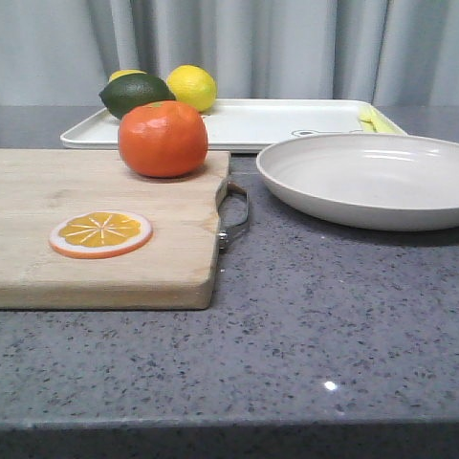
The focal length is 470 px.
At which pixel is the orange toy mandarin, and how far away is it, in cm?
(159, 138), 34.3 cm
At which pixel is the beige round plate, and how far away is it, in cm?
(447, 179), 40.6 cm
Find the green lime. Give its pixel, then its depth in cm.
(123, 93), 57.5 cm
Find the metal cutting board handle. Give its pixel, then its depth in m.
(228, 187), 0.380 m
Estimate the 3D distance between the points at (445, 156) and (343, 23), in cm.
43.1
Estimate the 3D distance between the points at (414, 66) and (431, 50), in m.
0.05
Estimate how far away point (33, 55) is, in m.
0.73
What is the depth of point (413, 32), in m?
0.73
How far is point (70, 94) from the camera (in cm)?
75.0
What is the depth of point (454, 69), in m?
0.79
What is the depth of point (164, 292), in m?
0.23
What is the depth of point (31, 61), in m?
0.74
